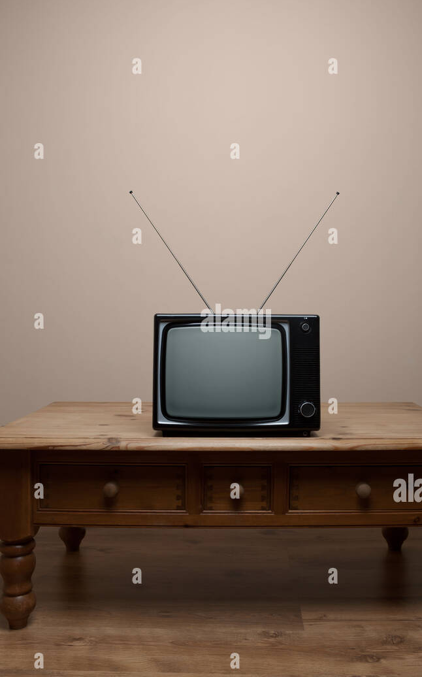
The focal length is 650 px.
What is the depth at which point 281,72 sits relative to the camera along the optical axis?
2.62 metres

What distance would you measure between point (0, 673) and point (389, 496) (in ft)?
3.25

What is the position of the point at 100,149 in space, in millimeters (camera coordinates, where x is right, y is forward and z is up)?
(-442, 2647, 759)

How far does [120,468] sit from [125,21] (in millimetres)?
1892

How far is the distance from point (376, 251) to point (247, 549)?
1.28m

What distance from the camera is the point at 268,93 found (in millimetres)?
2624

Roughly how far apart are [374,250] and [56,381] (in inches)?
55.7

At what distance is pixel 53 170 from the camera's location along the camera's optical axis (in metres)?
2.66

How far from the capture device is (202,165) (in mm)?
2636

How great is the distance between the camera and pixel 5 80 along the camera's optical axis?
267 cm

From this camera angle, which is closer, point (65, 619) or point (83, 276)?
point (65, 619)

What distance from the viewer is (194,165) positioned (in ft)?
8.65

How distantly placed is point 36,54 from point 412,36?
152 centimetres

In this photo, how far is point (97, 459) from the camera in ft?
5.32

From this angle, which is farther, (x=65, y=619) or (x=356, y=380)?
(x=356, y=380)

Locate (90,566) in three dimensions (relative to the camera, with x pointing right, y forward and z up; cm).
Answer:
(-38, 206, -72)

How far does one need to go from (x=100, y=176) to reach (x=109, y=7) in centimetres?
67

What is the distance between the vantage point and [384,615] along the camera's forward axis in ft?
5.52

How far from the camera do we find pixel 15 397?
8.90 feet

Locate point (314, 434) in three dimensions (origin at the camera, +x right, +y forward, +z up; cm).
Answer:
(27, 165, -25)

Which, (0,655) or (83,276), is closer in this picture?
(0,655)
